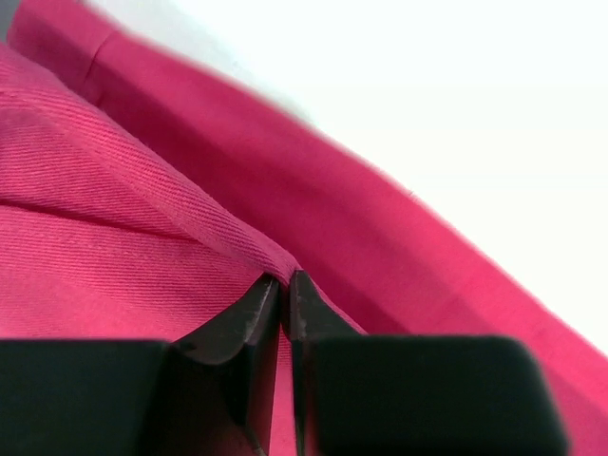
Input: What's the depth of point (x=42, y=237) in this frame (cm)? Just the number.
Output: 17.6
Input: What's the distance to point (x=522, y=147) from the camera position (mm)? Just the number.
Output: 211
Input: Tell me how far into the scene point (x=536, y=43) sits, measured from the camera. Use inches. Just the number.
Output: 7.7
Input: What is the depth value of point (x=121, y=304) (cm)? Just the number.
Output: 18.3
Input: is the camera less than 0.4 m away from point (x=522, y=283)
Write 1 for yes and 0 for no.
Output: 1
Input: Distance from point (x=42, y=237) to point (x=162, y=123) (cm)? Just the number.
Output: 8.3
